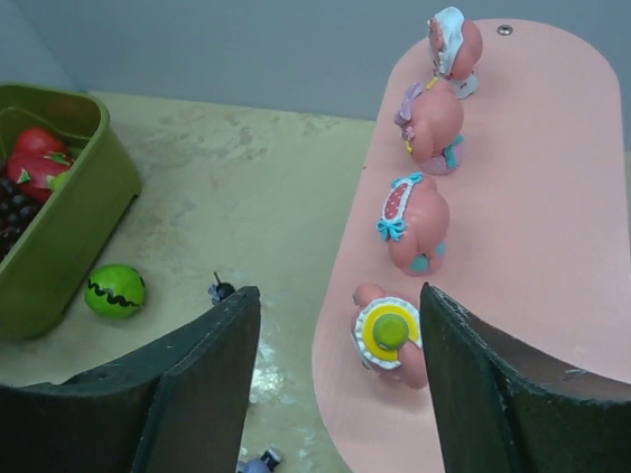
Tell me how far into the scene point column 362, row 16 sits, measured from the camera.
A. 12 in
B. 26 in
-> B
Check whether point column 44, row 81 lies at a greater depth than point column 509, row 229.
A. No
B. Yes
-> B
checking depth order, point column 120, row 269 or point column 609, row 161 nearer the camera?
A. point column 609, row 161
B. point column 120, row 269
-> A
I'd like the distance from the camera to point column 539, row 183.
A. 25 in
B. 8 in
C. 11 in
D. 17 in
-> C
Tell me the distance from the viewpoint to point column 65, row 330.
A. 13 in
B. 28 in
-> B
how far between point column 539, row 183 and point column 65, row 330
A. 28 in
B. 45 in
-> A
